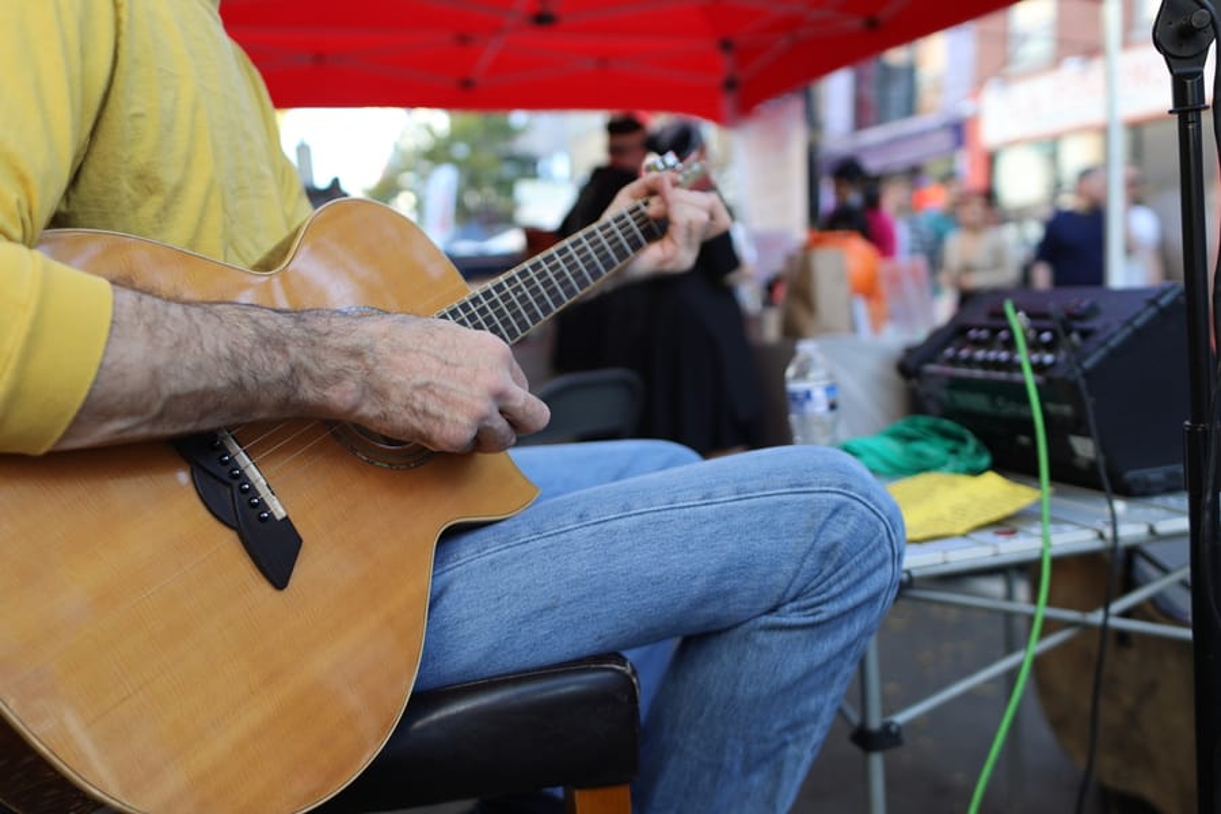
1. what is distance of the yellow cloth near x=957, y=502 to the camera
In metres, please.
2.2 m.
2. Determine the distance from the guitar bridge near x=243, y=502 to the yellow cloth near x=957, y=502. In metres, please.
1.1 m.
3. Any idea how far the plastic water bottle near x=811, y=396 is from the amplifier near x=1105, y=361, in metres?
0.5 m.
